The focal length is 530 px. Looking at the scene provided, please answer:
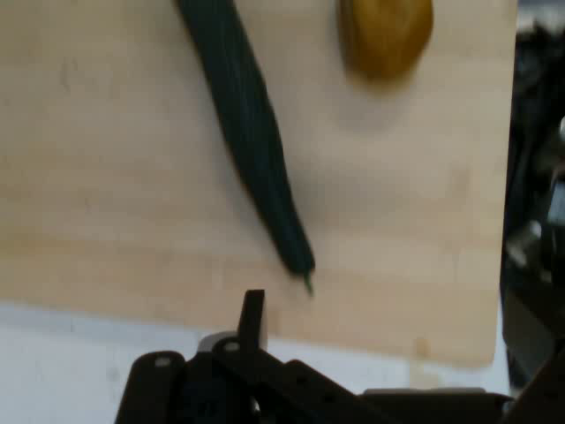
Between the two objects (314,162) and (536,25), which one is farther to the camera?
(536,25)

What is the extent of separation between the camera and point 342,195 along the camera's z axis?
0.358 metres

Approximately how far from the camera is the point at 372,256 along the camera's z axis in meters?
0.348

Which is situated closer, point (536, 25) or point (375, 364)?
point (375, 364)

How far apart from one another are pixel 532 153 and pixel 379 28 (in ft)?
1.760

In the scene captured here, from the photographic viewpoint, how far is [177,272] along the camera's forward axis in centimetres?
36.4

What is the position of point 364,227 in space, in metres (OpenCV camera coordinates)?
(0.054, 0.011, 0.352)

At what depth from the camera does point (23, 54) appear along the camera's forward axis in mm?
409

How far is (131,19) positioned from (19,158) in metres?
0.132

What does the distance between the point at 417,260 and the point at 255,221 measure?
4.31 inches

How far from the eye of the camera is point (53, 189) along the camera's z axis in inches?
15.27

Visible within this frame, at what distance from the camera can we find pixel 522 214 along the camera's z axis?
76.4cm

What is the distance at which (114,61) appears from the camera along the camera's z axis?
0.400m

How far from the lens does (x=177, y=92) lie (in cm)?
38.9

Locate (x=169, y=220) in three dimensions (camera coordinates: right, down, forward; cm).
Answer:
(-7.9, 0.6, 37.2)

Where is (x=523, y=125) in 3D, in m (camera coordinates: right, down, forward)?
(0.342, -0.122, 0.766)

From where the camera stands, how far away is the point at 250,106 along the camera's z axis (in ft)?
1.131

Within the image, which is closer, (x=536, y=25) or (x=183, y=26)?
(x=183, y=26)

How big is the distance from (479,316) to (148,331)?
215mm

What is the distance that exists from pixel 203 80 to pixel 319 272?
0.533 feet

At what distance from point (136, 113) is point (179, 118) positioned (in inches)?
1.29
